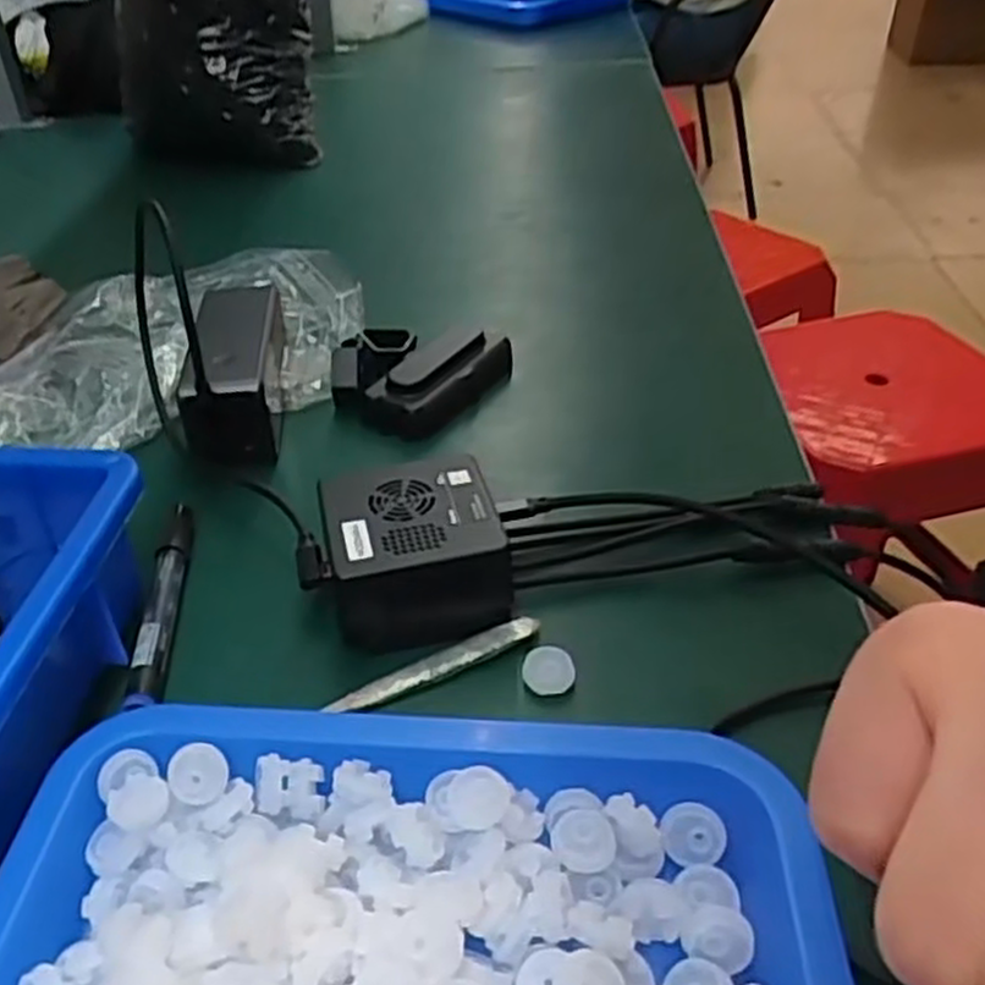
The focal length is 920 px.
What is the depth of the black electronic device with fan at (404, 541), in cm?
41.5
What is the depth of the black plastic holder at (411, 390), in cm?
57.6
